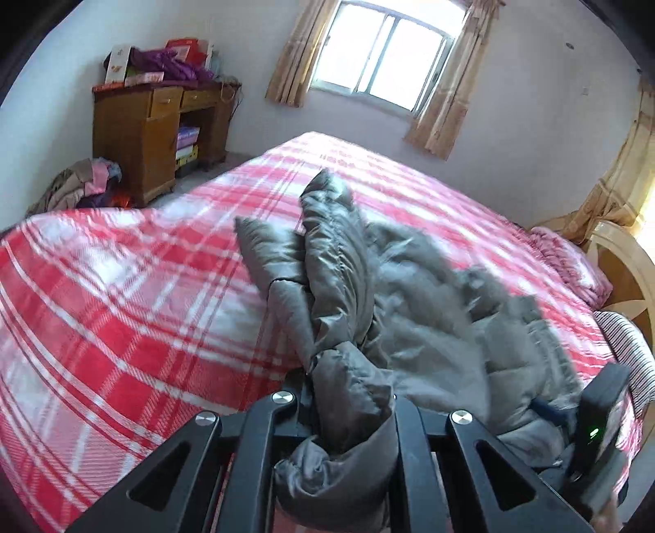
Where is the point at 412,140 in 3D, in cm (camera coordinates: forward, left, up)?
(175.5, -67.1, 116.5)

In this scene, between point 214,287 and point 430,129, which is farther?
point 430,129

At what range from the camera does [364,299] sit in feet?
0.51

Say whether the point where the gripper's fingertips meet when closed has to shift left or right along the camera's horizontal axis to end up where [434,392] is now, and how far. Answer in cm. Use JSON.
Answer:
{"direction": "right", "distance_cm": 7.8}

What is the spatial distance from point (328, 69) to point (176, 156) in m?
1.40

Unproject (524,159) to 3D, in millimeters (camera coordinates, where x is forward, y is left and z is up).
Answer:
(1614, -1810, 1149)

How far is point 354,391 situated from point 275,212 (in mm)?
346

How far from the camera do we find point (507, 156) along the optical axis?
1.66 meters

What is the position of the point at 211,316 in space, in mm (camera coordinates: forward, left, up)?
(206, 106, -30)

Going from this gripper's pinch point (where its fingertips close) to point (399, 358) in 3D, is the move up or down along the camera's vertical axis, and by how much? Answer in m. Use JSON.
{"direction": "down", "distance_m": 0.024}

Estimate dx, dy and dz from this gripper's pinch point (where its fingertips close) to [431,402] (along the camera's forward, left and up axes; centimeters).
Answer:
(2.7, -7.4, -5.2)

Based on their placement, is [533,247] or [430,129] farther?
[430,129]

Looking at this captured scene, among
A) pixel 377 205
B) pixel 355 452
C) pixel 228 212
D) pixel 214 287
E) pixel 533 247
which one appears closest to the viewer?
pixel 355 452

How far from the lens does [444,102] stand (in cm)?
145.3

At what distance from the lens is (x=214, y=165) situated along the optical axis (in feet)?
6.03

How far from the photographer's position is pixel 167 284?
0.21 m

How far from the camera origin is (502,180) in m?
1.80

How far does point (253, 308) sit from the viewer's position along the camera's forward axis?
0.23m

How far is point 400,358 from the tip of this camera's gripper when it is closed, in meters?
0.08

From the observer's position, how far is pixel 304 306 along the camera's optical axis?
0.417 feet

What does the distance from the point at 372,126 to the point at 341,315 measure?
6.946ft

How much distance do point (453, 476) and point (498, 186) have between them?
254.3 centimetres

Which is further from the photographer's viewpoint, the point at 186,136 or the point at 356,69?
the point at 356,69

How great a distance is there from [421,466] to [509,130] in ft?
8.36

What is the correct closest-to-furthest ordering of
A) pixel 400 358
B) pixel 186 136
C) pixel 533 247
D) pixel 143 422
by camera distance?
pixel 143 422 → pixel 400 358 → pixel 533 247 → pixel 186 136

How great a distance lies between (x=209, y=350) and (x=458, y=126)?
2231 millimetres

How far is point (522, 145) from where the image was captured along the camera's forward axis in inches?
60.71
